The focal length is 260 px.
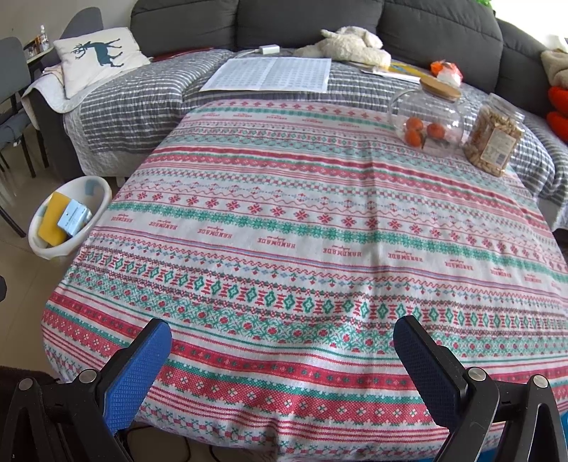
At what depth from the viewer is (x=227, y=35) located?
2.723 ft

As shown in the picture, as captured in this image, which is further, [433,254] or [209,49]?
[209,49]

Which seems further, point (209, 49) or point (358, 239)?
point (209, 49)

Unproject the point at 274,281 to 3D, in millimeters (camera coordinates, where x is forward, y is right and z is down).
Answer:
(251, -11, 39)

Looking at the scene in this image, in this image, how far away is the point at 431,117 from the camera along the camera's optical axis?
14.97 inches

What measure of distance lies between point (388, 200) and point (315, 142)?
16.9 cm

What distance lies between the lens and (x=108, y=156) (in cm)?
73.3

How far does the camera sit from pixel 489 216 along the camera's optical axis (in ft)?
1.032

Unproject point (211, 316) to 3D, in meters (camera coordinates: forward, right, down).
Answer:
(0.226, -0.067, 0.068)

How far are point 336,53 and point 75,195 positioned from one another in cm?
74.7

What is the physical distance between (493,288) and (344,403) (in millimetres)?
218

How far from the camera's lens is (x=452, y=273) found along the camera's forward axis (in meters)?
0.251

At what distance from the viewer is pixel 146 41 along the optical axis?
79.7 cm

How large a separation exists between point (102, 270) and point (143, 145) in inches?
22.83

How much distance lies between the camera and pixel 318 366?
19.4 cm

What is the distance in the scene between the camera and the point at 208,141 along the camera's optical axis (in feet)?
1.402

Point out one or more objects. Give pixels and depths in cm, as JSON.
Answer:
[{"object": "tablecloth", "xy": [319, 220], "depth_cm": 30.5}]

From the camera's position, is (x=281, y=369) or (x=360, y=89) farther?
(x=360, y=89)
